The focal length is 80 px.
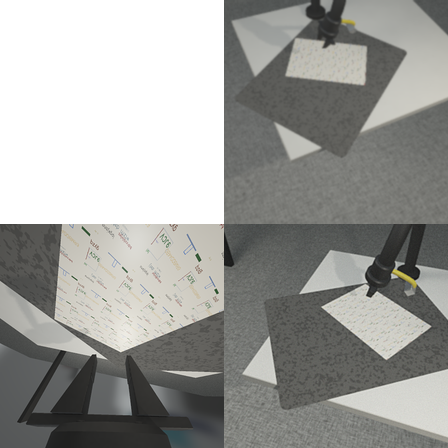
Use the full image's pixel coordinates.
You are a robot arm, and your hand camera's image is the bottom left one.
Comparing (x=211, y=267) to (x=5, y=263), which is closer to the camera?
(x=211, y=267)

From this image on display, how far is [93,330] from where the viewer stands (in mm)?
208

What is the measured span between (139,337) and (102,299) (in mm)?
119

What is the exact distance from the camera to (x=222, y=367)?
235 millimetres

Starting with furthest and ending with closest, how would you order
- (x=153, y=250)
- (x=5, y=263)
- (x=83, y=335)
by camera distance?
(x=83, y=335), (x=5, y=263), (x=153, y=250)

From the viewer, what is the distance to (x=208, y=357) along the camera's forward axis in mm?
210

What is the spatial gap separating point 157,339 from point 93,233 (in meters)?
0.198

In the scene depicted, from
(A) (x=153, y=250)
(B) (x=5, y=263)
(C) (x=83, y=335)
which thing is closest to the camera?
(A) (x=153, y=250)

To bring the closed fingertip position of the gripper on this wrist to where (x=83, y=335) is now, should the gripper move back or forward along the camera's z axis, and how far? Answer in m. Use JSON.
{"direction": "forward", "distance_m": 0.135}

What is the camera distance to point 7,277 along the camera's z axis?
0.137 metres

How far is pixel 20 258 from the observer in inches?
4.37

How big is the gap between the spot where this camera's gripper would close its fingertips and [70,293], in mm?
125

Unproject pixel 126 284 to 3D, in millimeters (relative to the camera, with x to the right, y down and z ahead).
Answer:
(20, -69, 111)

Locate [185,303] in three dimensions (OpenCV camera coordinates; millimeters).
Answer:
(103, -46, 116)

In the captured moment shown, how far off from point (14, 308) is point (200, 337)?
1.373 ft

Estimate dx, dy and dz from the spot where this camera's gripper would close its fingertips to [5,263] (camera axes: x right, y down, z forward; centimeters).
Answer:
(-15.4, -13.4, 1.4)

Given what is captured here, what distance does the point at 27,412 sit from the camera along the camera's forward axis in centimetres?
110.4

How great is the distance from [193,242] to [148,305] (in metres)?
0.067

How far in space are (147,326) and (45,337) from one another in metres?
0.343

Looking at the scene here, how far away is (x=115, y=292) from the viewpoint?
0.123 m

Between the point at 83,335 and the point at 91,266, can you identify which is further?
the point at 83,335

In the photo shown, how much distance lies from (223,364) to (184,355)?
111 millimetres

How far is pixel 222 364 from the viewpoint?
22.3 cm

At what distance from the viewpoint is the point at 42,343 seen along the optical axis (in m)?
0.356

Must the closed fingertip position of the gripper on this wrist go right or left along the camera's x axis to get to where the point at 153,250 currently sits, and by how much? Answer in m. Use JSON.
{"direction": "right", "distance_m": 0.042}

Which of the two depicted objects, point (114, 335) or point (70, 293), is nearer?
point (70, 293)

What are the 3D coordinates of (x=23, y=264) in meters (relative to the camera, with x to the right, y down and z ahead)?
(-0.125, -0.101, 0.116)
